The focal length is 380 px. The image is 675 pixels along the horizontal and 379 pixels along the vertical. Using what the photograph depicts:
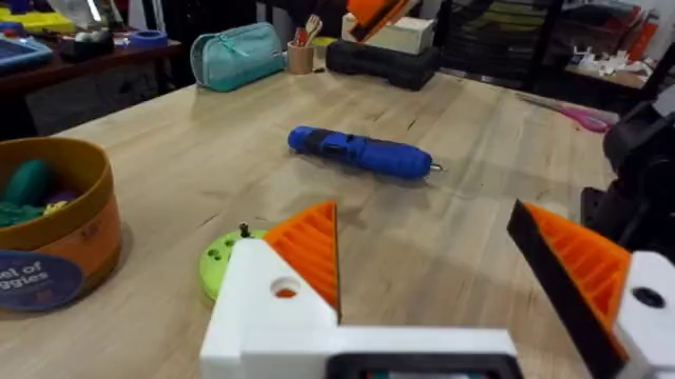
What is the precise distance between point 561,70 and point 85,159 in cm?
186.3

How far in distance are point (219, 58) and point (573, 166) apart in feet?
2.02

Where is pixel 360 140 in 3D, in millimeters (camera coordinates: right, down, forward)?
(36, -77, 525)

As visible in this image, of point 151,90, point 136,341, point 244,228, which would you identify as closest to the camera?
point 136,341

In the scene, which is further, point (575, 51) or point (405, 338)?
point (575, 51)

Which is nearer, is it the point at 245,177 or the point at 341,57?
the point at 245,177

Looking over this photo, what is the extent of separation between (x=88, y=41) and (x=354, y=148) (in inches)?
35.19

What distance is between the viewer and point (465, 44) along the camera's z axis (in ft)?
5.56

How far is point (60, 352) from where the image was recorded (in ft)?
0.95

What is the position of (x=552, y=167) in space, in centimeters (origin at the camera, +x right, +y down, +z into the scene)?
(32.9, -4.4, 58.0)

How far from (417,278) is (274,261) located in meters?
0.28

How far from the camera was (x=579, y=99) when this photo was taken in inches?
66.70

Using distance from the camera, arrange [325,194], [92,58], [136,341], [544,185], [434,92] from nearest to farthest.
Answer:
[136,341], [325,194], [544,185], [434,92], [92,58]

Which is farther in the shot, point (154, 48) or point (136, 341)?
point (154, 48)

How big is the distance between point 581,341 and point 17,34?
1449 mm

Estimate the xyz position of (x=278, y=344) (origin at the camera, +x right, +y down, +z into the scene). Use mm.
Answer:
(-13, 34, 89)

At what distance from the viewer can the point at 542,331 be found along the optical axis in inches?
13.40

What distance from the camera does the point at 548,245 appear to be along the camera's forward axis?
14.6cm

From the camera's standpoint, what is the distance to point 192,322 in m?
0.32

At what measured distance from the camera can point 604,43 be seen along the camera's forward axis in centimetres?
165.4

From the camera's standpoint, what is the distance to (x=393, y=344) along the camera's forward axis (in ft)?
0.28

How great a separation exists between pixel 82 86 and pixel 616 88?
2.95 m

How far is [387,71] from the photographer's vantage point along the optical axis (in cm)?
81.6
